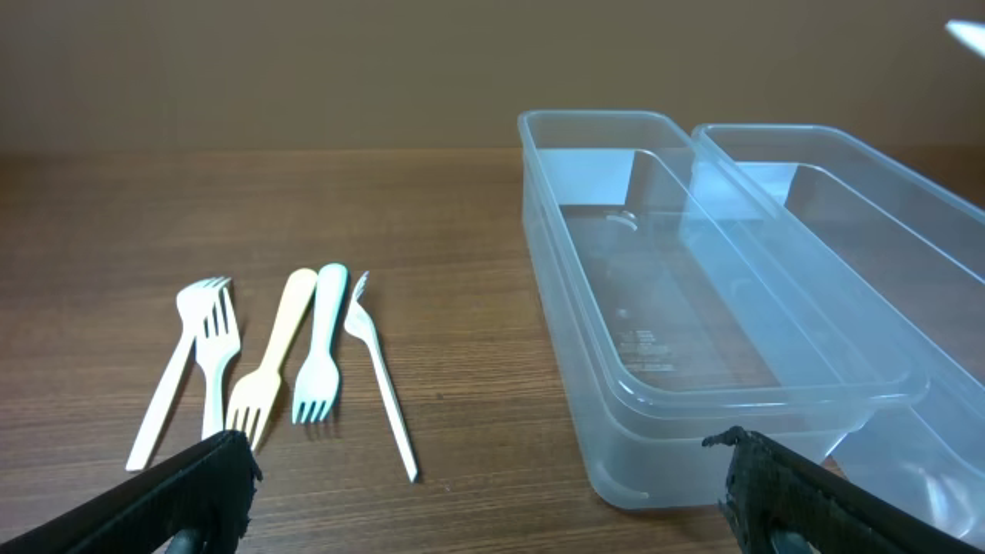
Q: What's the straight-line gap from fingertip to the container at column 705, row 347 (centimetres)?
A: approximately 29.1 cm
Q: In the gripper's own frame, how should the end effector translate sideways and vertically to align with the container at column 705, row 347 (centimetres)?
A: 14.7 cm right and 12.3 cm down
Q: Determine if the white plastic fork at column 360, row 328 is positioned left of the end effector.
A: yes
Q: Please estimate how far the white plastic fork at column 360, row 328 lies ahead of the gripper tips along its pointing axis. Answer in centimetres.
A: approximately 22.0 cm
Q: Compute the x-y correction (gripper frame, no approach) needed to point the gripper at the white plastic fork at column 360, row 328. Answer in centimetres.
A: 9.0 cm left and 10.9 cm down
